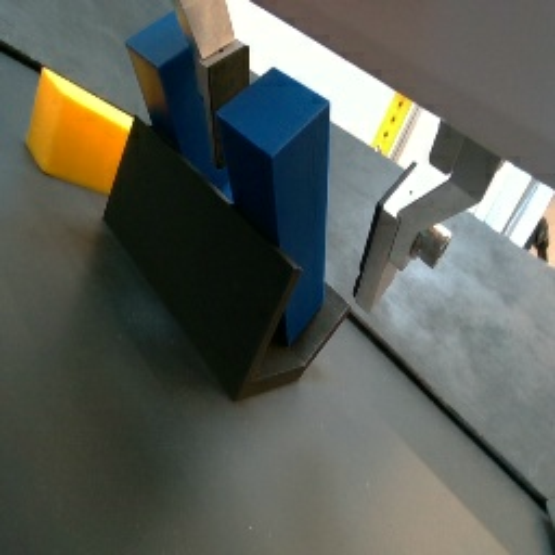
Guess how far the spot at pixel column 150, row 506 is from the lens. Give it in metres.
~0.086 metres
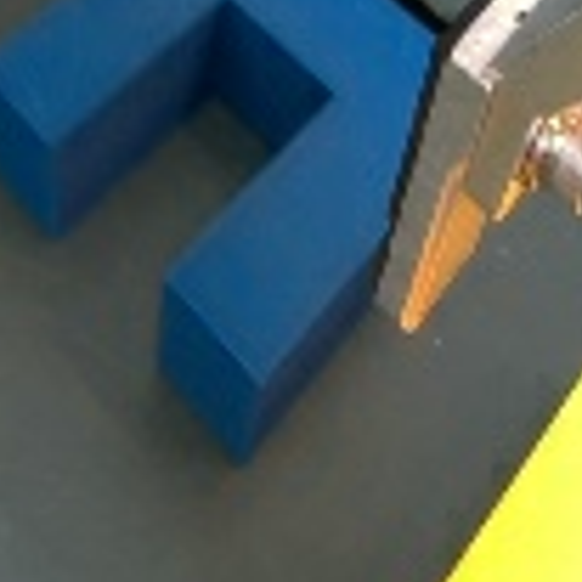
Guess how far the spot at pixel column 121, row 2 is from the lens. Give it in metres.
~0.238 metres
